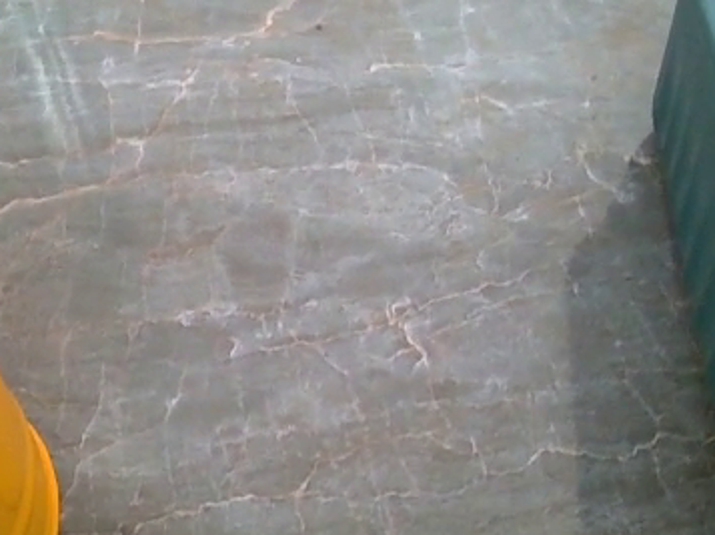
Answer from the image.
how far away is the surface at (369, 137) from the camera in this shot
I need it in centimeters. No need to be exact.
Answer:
approx. 26 centimeters
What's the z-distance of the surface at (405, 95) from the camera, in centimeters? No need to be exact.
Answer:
approx. 28 centimeters
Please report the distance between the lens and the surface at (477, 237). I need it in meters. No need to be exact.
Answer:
approx. 0.23 meters
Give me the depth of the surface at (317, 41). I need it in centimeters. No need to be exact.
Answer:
approx. 30 centimeters
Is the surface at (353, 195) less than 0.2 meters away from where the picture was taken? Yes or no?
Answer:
no
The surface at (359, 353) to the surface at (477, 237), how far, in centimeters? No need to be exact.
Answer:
approx. 5 centimeters
